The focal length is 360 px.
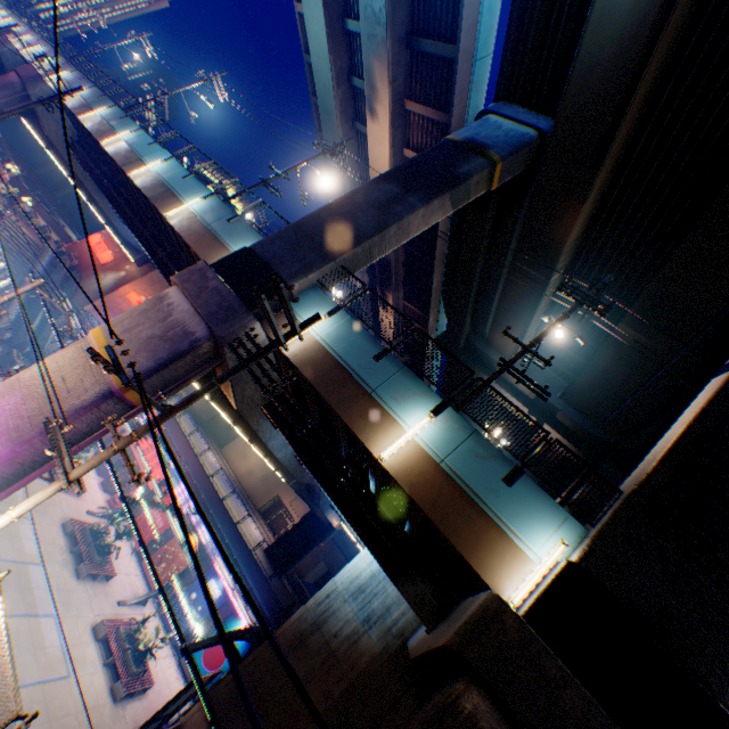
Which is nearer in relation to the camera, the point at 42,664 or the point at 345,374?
the point at 345,374

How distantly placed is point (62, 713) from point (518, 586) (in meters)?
20.4

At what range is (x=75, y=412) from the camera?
10.5 meters

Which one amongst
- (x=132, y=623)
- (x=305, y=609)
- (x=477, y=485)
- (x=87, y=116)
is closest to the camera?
(x=477, y=485)

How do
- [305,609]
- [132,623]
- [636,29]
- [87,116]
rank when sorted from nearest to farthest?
[636,29] → [305,609] → [132,623] → [87,116]

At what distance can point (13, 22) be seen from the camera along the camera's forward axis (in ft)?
133

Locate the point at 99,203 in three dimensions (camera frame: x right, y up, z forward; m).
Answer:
(-24.52, 14.92, 33.75)

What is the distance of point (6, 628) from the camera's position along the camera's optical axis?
614 cm

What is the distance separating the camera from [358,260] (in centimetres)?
1412

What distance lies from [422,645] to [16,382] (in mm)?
14094

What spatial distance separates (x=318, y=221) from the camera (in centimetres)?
1448

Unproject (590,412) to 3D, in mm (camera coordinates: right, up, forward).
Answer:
(14771, -3163, 23812)

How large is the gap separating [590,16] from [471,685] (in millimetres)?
19805

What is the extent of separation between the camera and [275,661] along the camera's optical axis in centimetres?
1452

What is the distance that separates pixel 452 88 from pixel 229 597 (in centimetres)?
3474

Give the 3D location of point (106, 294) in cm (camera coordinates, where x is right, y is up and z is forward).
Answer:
(-2765, 751, 3906)

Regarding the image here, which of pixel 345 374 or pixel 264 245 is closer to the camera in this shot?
pixel 345 374

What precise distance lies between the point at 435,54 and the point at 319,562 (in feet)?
162

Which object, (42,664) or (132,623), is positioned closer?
(42,664)

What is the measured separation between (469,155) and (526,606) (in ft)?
55.0

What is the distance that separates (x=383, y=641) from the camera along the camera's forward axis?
1457 centimetres

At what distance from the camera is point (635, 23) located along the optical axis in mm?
11922

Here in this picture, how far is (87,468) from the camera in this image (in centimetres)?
696
